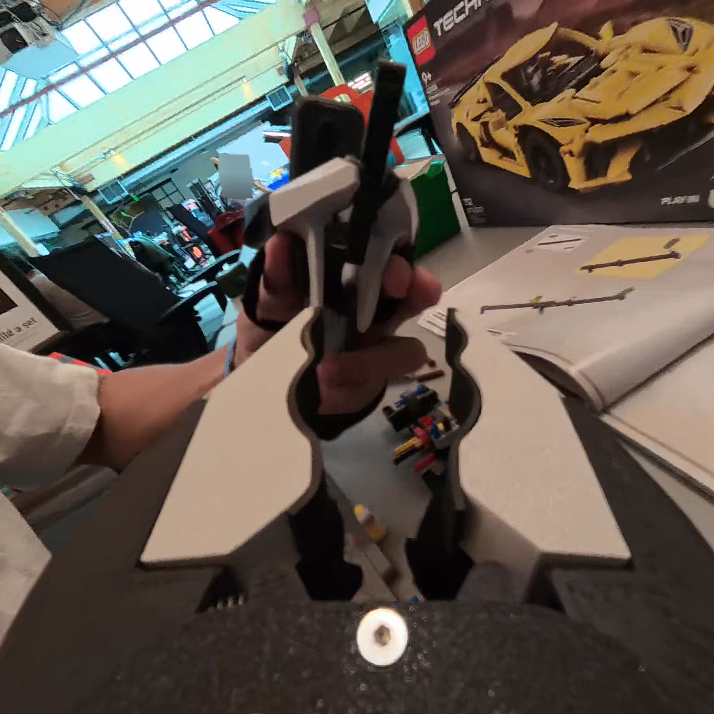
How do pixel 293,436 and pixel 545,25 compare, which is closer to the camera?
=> pixel 293,436
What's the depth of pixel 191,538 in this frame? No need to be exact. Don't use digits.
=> seven centimetres
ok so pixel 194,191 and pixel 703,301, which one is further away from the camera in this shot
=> pixel 194,191
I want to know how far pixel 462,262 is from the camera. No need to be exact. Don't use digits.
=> fifty-one centimetres
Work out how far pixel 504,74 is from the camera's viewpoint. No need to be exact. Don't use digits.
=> forty centimetres
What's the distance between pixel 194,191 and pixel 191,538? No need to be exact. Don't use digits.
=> four hundred twenty-four centimetres
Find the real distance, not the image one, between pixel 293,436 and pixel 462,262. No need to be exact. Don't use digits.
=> forty-seven centimetres
